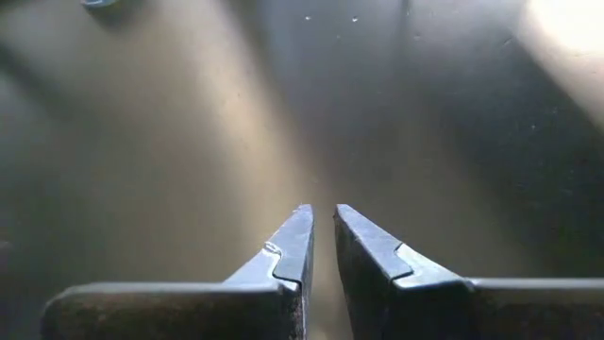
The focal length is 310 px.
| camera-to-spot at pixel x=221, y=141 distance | 10 inches |
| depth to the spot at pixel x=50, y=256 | 9 inches |
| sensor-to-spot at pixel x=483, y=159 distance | 8 inches |
